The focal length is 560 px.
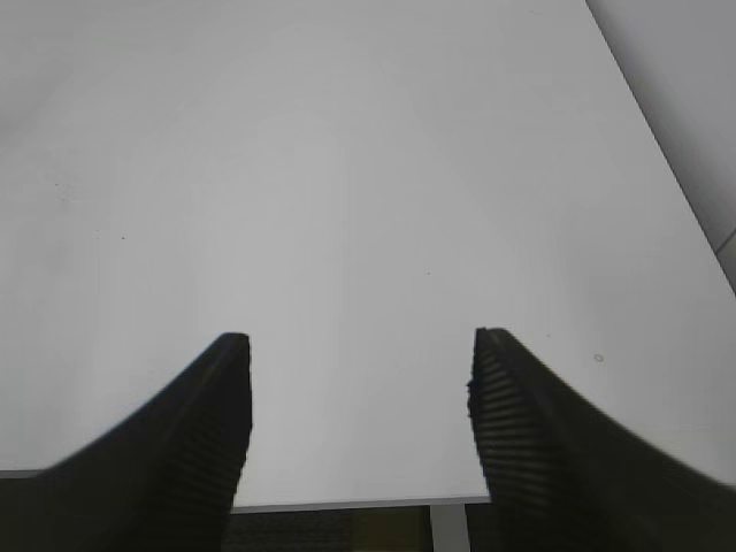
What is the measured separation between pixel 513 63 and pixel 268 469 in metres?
0.458

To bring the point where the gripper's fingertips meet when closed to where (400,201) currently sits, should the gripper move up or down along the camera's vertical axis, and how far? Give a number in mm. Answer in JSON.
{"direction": "up", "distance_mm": 69}

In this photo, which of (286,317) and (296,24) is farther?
(296,24)

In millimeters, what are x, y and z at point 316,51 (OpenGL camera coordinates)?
(-53, 201, -559)

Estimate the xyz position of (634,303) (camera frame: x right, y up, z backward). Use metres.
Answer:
(0.203, -0.037, -0.438)

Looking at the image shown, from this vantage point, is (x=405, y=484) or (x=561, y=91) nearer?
(x=405, y=484)

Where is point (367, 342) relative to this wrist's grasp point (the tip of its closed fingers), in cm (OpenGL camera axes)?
(-0.1, -3.6, -27.2)

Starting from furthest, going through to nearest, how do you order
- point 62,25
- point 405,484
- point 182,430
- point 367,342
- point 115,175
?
point 62,25 → point 115,175 → point 367,342 → point 405,484 → point 182,430

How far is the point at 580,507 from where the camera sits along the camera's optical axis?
67 mm

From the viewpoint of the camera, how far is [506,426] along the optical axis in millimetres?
98

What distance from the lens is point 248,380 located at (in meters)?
0.115

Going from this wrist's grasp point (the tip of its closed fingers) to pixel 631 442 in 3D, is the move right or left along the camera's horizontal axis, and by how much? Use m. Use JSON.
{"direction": "right", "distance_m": 0.037}

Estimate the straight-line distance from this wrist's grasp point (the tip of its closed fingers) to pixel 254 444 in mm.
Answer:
253

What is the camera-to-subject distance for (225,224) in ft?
1.421

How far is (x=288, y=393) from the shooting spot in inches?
14.41

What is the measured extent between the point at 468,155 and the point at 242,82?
21.9cm

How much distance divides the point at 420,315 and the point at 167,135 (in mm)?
261

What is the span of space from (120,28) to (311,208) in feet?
0.900

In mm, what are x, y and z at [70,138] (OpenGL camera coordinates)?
(-242, 94, -459)

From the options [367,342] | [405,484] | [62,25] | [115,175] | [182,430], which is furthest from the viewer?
[62,25]

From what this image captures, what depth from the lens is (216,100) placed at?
1.658ft

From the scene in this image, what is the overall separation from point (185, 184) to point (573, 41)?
0.442 m

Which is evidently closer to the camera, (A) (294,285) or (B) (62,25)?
(A) (294,285)

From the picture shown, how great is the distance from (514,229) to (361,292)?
144 mm

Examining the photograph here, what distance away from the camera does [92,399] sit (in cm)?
35.1

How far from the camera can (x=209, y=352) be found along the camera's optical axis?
0.346 ft

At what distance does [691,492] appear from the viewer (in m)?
0.065
